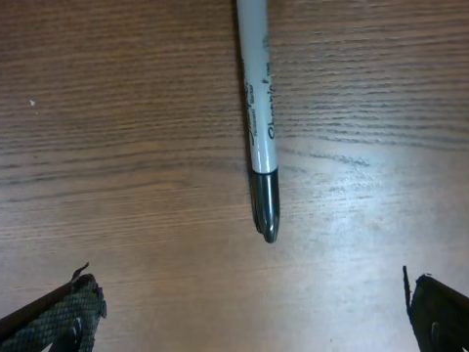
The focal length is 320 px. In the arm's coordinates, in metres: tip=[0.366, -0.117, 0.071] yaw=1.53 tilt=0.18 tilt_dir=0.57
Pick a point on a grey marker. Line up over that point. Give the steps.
Grey marker: at (261, 195)
Spot straight below the gripper: (241, 157)
Gap right in the picture: about 0.009 m
Gap up in the picture: about -0.017 m
Picture right, in the arm's axes = (cos(yaw), sin(yaw)) = (cos(1.53), sin(1.53)) = (0.041, 0.999)
Picture up, in the arm's axes = (-sin(yaw), cos(yaw)) = (-0.999, 0.041)
Move = gap right * picture right + gap up * picture up = 0.009 * (0.041, 0.999) + (-0.017) * (-0.999, 0.041) = (0.017, 0.008) m
Target = tip + move = (0.366, -0.117) + (0.017, 0.008) = (0.383, -0.109) m
Length of the move = sqrt(0.017^2 + 0.008^2) = 0.019 m
Lined up before the move (within 0.02 m)? 0.019 < 0.02, so yes
